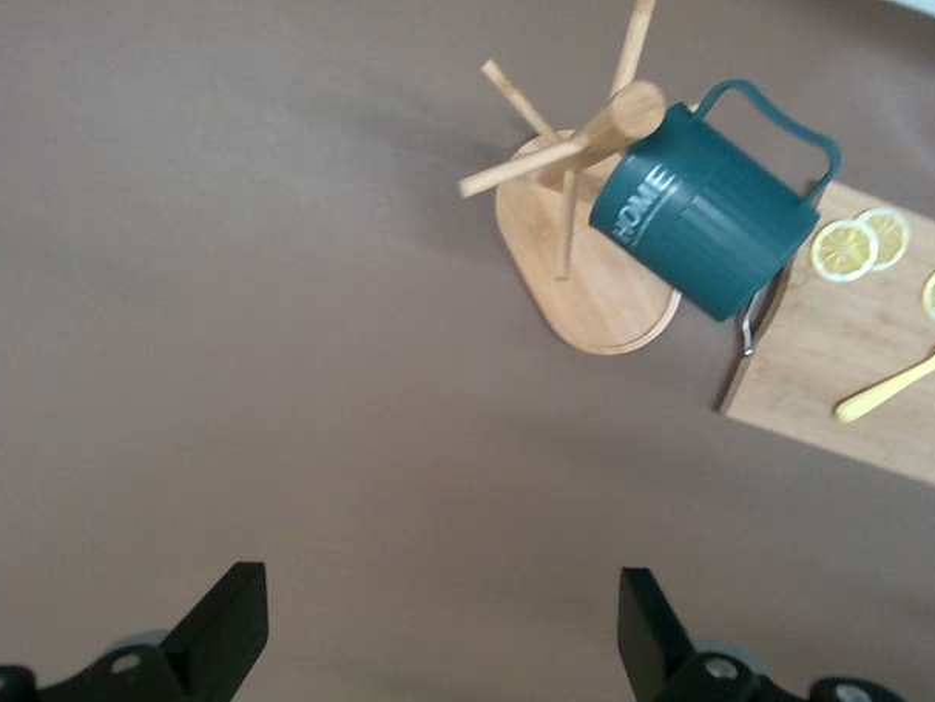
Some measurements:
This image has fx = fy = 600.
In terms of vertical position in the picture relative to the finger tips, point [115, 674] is further down.
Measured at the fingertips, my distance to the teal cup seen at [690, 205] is 23 centimetres.
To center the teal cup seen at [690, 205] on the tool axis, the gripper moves 12 centimetres to the right and 14 centimetres up.
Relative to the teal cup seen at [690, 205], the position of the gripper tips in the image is lower.
